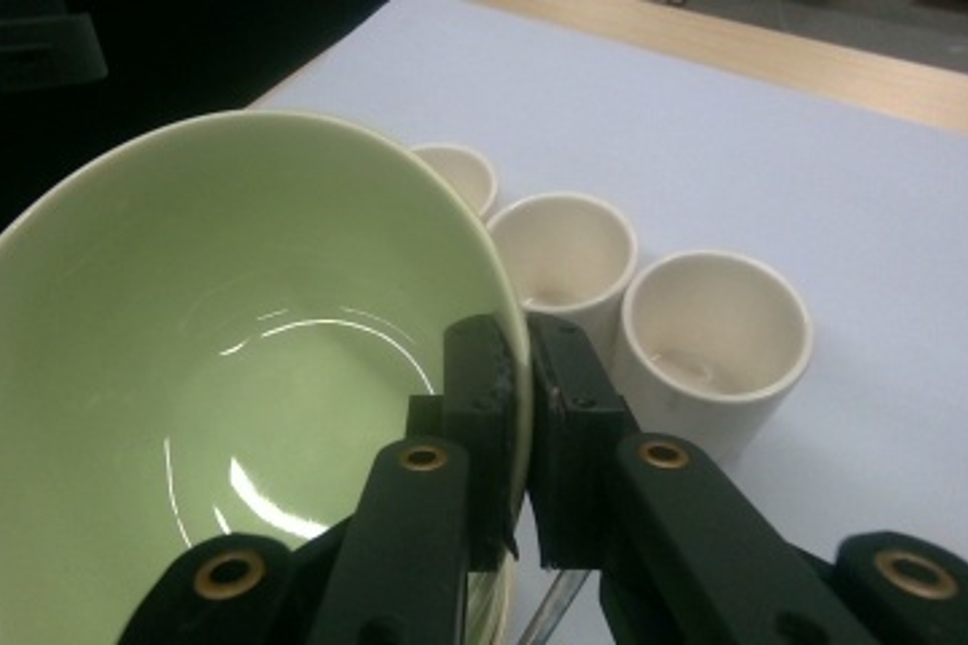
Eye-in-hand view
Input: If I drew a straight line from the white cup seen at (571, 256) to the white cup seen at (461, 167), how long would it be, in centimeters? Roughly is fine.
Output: 7
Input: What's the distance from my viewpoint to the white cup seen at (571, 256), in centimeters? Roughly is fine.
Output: 26
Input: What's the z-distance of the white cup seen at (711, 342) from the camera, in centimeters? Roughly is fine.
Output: 24
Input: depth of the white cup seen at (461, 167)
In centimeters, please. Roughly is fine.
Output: 27
